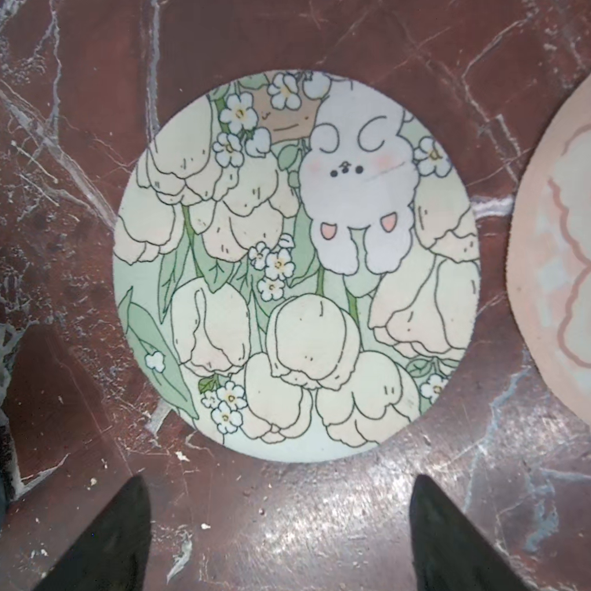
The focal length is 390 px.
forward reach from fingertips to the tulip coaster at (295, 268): 10.8 cm
